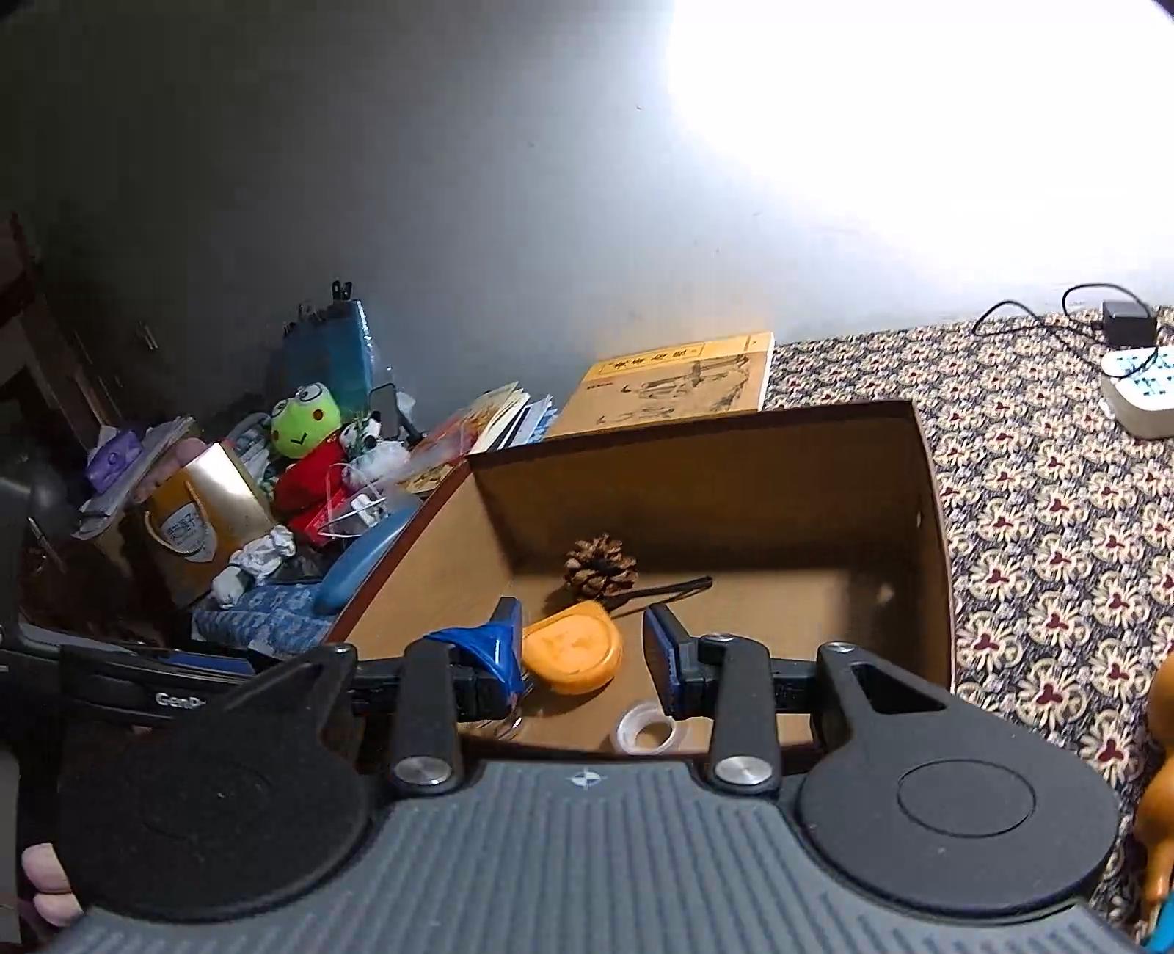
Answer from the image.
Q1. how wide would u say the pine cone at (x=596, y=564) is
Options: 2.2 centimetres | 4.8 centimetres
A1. 4.8 centimetres

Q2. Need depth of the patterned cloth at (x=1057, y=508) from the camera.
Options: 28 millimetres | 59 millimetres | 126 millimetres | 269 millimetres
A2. 269 millimetres

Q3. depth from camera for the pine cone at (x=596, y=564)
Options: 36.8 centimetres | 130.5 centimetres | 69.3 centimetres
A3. 36.8 centimetres

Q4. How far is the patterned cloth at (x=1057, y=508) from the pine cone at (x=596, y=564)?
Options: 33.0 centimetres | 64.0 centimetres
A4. 33.0 centimetres

